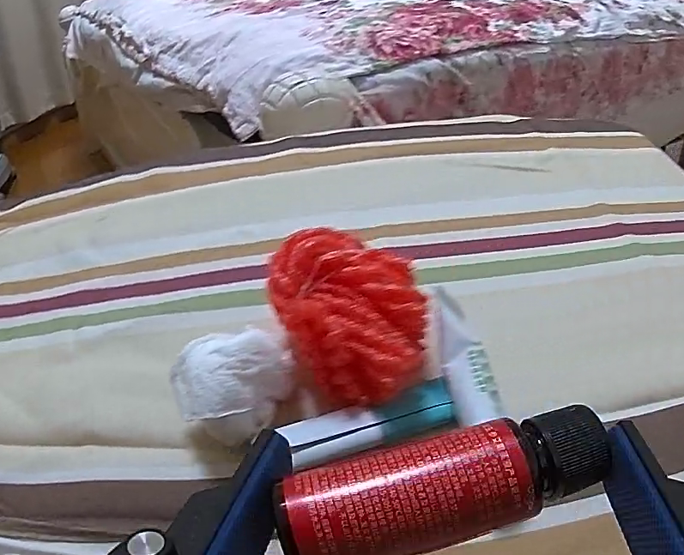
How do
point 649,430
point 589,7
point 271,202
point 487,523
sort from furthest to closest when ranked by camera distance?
1. point 589,7
2. point 271,202
3. point 649,430
4. point 487,523

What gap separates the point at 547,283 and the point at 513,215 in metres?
0.061

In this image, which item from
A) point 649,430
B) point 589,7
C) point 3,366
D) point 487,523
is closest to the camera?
point 487,523

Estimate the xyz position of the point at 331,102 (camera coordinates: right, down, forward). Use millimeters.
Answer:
(-14, -166, 485)

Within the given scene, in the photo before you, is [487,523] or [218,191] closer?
[487,523]

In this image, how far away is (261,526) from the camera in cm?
9.6

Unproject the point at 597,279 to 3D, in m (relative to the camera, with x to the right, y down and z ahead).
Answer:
(0.129, 0.000, 0.245)

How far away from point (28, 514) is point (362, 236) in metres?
0.222

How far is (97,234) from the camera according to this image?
32.5cm

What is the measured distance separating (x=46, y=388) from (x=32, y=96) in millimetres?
2742

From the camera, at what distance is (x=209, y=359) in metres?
0.185

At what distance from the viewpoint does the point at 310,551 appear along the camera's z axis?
0.293 feet

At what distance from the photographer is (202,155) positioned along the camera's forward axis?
394 mm

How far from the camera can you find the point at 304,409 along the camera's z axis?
0.674ft

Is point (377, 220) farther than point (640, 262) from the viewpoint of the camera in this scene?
Yes

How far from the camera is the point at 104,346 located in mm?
245

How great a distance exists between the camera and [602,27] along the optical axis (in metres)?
0.804

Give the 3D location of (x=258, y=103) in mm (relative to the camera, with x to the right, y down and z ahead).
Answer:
(-93, -182, 532)

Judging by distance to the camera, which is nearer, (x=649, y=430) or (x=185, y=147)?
(x=649, y=430)

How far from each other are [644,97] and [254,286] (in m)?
1.087

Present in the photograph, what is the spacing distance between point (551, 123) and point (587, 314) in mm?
224

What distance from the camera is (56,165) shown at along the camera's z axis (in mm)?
2062

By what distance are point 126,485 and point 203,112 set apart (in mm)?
549
